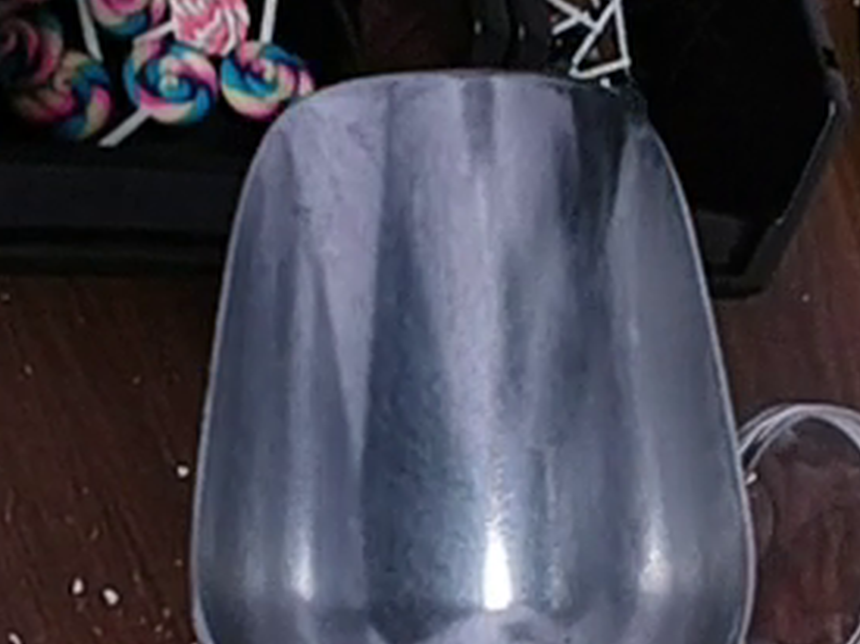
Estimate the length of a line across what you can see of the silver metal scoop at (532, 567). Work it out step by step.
Actual size ≈ 5.4 cm
Endpoints: (192, 567), (748, 567)
Apparent size = 748 - 192 = 556 px
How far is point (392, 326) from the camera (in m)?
0.104
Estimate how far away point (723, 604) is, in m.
0.096
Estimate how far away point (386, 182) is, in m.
0.112
